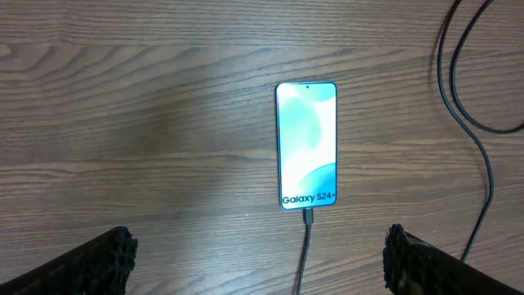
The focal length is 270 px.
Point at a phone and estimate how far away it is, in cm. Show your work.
Location: (309, 147)
Edge pixels: (306, 83), (306, 207)
Size in pixels = 207 - 83 = 124 px
Actual size: about 15.6 cm
Distance from the camera = focal length * actual size / size in pixels = 270 * 15.6 / 124 = 34.0 cm
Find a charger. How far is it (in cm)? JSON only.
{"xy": [304, 245], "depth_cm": 36.2}
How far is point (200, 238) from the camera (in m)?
0.34
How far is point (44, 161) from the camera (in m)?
0.29
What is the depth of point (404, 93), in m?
0.35
